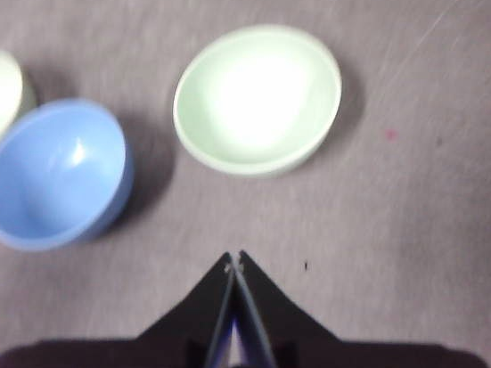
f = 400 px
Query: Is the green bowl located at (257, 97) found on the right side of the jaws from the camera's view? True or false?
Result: True
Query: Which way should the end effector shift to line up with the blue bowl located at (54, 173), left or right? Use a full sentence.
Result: The side of the gripper that the blue bowl located at (54, 173) is on is the left.
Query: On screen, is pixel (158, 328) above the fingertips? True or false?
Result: False.
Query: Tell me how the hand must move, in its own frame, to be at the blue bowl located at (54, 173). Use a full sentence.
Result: The fingertips will meet the blue bowl located at (54, 173) after a gripper-frame move of 18.0 cm left, 6.3 cm down and 26.6 cm forward.
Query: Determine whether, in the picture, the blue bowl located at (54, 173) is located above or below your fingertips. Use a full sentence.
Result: In the picture, the blue bowl located at (54, 173) is above the fingertips.
